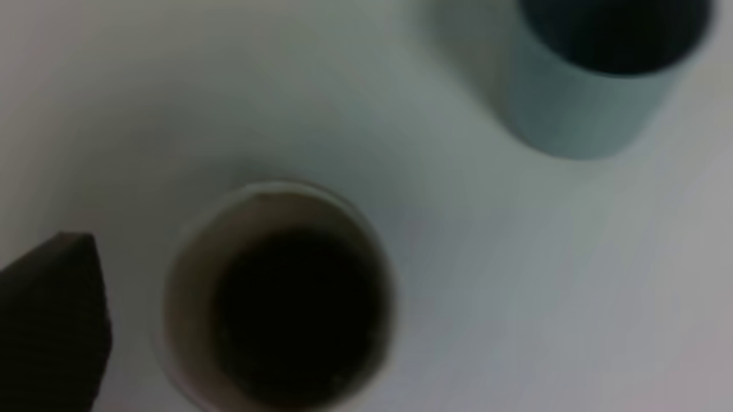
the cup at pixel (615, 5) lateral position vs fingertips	right by 0.081 m
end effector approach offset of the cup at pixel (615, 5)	0.206 m
